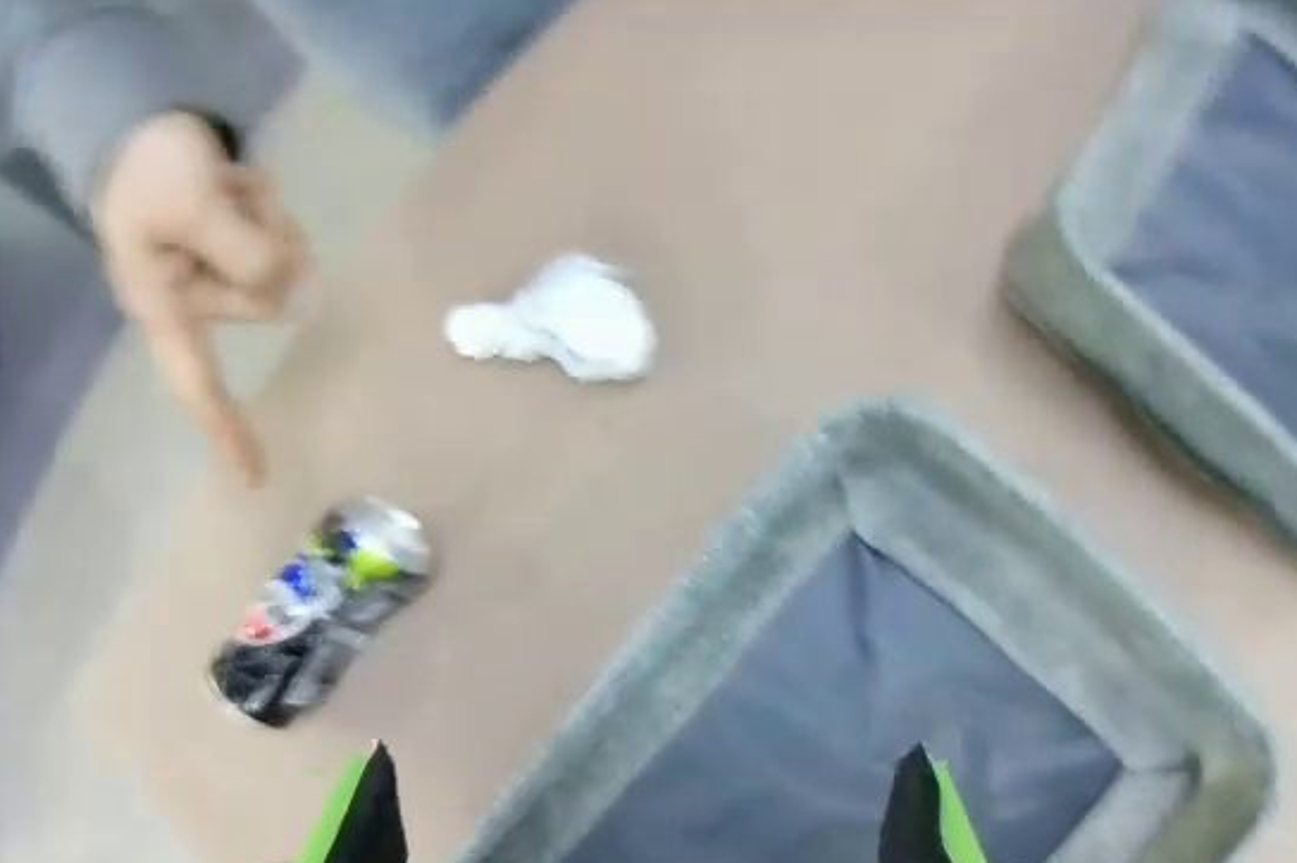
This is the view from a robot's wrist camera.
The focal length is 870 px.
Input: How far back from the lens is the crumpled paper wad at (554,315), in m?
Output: Roughly 0.358 meters.
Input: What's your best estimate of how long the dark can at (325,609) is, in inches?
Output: Maybe 4.7 inches.
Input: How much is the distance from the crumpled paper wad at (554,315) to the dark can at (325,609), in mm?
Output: I'd say 161 millimeters.
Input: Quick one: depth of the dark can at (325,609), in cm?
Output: Depth: 36.6 centimeters.
